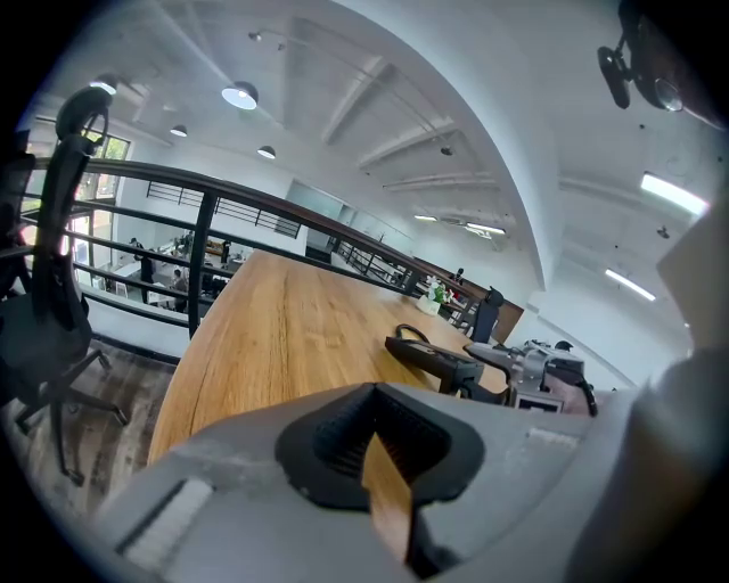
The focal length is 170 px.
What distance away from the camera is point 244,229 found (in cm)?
433.6

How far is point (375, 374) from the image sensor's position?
295mm

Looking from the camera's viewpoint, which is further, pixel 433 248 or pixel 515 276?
pixel 433 248

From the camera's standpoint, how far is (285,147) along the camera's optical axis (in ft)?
12.497

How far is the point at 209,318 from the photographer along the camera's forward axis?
0.215 m

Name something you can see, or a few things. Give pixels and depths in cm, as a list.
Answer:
- phone (439,359): 27.3 cm

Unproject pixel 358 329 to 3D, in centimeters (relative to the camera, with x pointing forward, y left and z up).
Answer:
(41.7, 2.3, -8.4)

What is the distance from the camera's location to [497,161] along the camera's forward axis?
3.388 feet

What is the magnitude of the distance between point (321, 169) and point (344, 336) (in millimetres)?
6138

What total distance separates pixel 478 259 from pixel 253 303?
583.7 centimetres

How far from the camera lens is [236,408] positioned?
135mm

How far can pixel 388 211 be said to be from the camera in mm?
6047

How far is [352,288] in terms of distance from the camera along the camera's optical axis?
709 millimetres

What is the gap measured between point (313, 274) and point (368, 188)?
620.6 centimetres

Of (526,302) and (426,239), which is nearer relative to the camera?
(526,302)

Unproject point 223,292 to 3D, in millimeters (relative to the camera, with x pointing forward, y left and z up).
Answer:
(292, 292, 8)

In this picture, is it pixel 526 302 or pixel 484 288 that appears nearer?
pixel 526 302

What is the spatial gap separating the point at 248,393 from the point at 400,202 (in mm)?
6995
